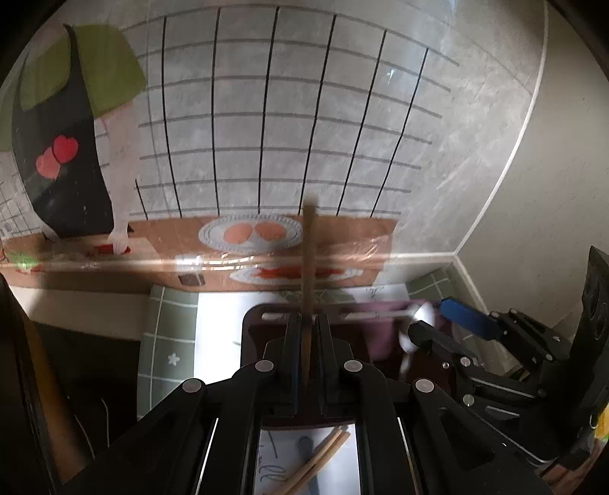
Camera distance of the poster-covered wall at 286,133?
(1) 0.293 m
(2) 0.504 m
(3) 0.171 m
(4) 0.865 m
3
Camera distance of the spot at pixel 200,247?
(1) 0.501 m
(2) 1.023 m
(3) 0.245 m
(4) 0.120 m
3
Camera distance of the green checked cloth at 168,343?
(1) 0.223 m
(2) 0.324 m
1
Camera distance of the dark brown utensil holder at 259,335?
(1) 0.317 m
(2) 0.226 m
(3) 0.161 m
3
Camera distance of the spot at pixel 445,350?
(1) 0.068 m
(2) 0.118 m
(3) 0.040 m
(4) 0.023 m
2
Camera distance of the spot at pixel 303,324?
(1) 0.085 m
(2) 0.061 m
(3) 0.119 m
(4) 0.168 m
3
